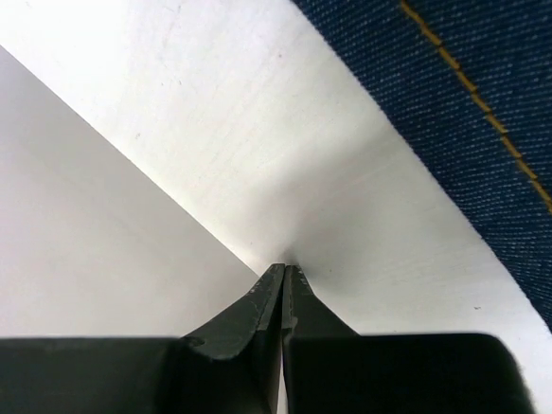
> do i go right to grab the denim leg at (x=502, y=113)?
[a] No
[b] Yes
[b] Yes
